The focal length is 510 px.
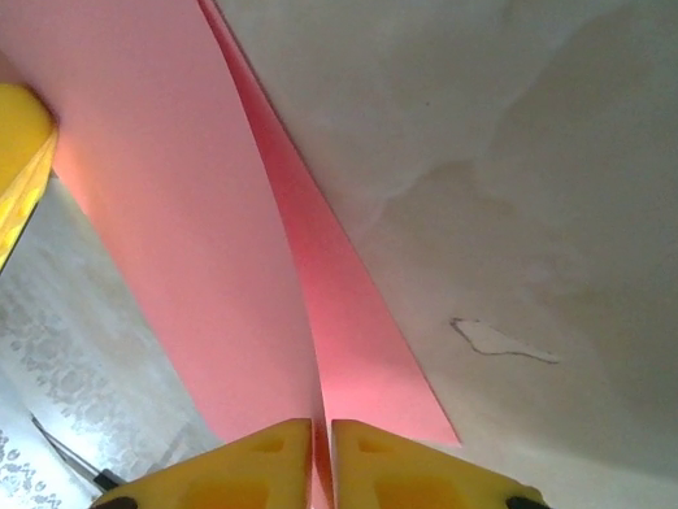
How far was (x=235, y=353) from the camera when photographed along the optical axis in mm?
143

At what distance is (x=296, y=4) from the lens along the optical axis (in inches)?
2.74

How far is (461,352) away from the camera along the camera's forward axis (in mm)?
89

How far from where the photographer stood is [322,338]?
0.112 metres

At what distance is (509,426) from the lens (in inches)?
3.62

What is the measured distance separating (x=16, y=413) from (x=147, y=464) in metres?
0.439

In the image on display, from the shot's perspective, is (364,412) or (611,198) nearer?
(611,198)

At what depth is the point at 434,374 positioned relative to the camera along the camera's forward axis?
3.81 inches

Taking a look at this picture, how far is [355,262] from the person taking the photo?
0.092 meters

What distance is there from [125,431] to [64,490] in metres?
0.492

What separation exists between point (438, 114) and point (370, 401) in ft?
0.231

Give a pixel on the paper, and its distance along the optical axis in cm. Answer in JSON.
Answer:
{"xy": [204, 233], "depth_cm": 11.7}

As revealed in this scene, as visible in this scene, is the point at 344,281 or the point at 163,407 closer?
the point at 344,281

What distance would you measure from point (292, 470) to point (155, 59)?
0.249 feet

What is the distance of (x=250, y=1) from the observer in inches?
2.91

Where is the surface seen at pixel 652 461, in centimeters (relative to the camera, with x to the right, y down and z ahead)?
(4.7, 3.1, 7.7)

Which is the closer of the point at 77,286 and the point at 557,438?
the point at 557,438

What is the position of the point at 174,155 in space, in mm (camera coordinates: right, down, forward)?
(-35, -21, 107)
